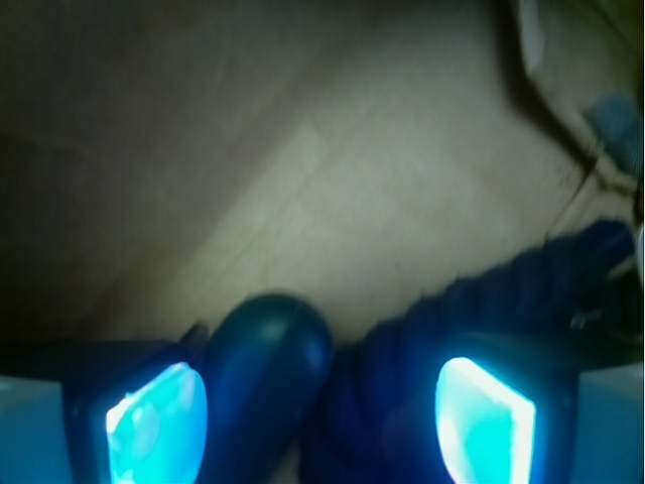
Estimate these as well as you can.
<question>Along the viewing direction, how far away is pixel <504, 84> (centimetres)? Digits only.</question>
<answer>9.7</answer>
<question>What's the depth to pixel <341, 327> (centimetres)? Digits only.</question>
<answer>9.1</answer>
<question>What's the depth to pixel <210, 193> (centimetres)? Digits only.</question>
<answer>9.2</answer>
